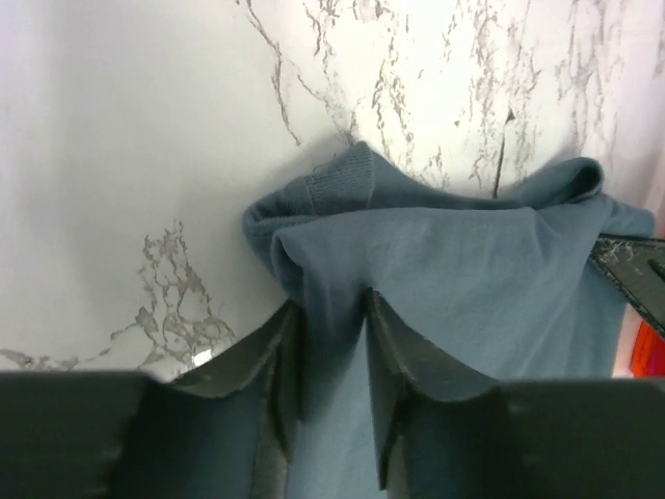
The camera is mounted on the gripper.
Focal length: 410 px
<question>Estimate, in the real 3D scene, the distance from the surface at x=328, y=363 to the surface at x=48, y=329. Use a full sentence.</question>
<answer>Measured point to point, the surface at x=328, y=363 and the surface at x=48, y=329 are 8.6 centimeters apart.</answer>
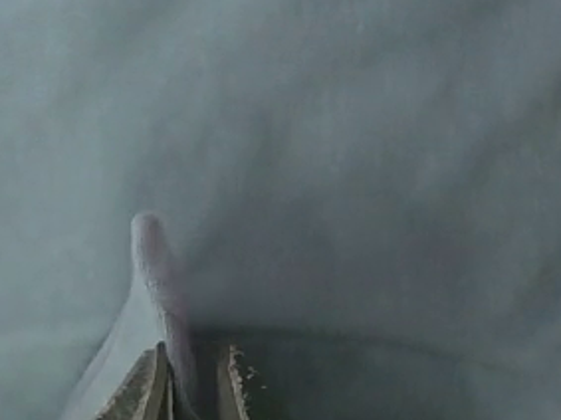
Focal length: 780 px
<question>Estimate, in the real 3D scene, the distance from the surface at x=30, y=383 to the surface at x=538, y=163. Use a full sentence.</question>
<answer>Measured point to point, the surface at x=30, y=383 and the surface at x=538, y=163 are 14.3 centimeters apart.</answer>
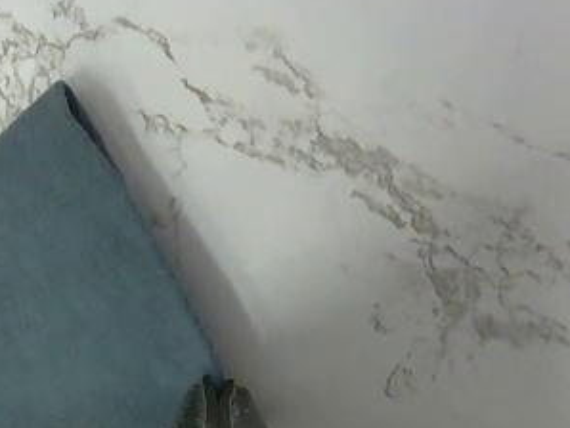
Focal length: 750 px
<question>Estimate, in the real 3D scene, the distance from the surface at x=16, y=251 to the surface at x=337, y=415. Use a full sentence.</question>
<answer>Measured point to point, the surface at x=16, y=251 and the surface at x=337, y=415 are 8.4 centimeters apart.</answer>
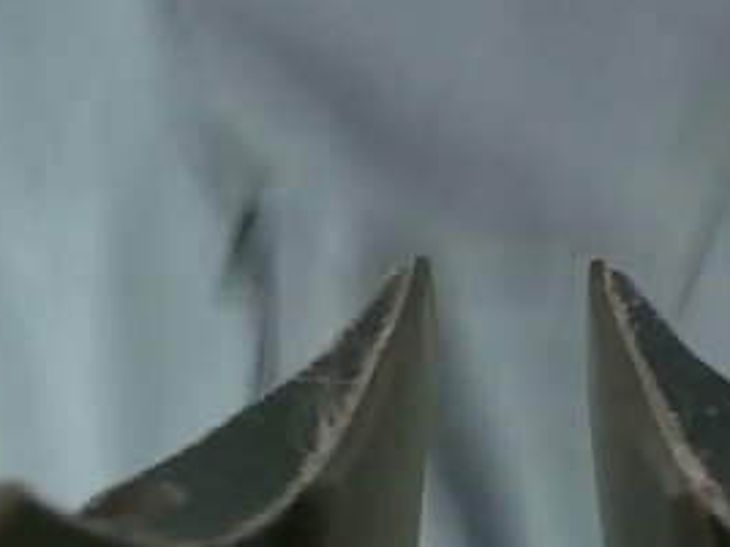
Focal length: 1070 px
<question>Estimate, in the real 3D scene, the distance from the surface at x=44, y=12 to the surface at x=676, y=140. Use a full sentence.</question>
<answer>Measured point to point, the surface at x=44, y=12 and the surface at x=676, y=140 are 16.9 centimeters apart.</answer>
